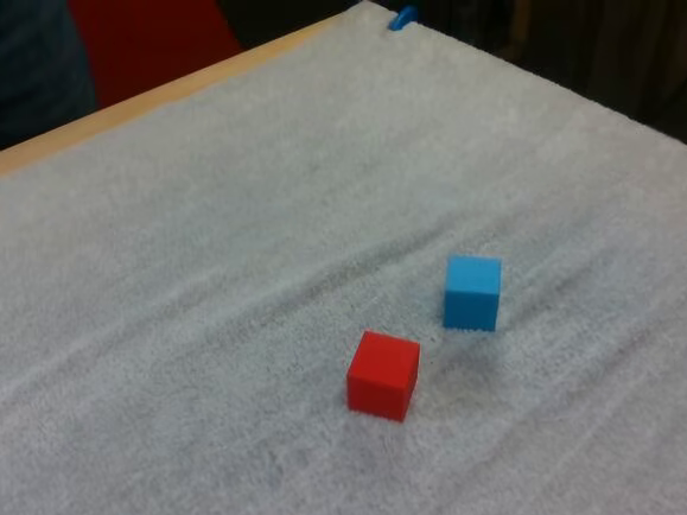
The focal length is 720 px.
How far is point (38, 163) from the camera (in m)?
0.701
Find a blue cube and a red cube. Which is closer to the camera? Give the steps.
Blue cube: at (474, 293), depth ≈ 50.6 cm
Red cube: at (382, 375), depth ≈ 45.3 cm
Compare the depths: 45.3 < 50.6
Closer: red cube
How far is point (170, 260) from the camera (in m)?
0.592
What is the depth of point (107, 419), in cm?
47.2
